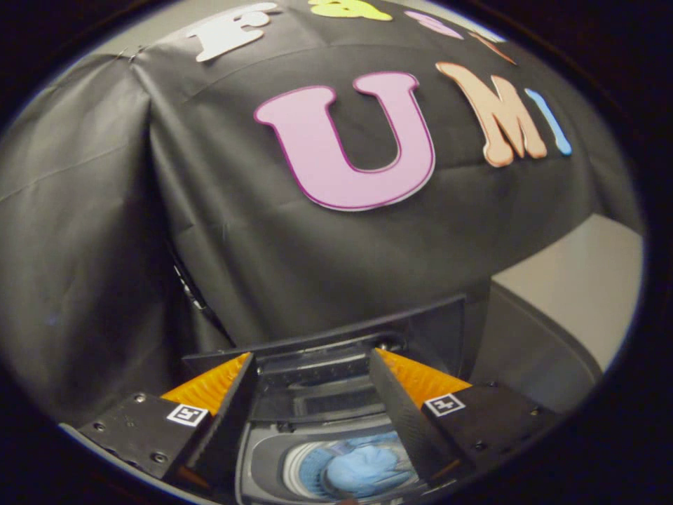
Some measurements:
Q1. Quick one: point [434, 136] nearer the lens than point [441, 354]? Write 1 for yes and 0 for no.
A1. 0

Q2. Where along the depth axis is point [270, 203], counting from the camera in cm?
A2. 42.3

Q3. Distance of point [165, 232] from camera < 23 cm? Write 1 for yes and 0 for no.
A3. 0

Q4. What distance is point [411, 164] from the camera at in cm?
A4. 38.9

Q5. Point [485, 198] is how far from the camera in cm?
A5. 40.6

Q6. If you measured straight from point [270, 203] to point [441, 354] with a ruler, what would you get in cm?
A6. 40.5

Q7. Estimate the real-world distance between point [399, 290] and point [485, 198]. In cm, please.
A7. 30.2

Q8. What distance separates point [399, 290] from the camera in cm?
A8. 47.9

